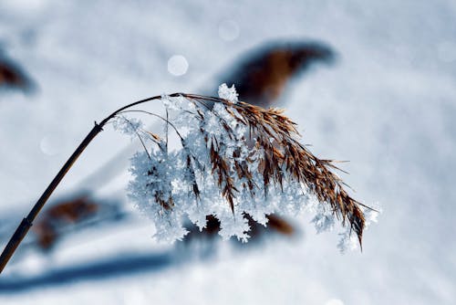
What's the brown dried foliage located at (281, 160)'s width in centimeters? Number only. 6.8
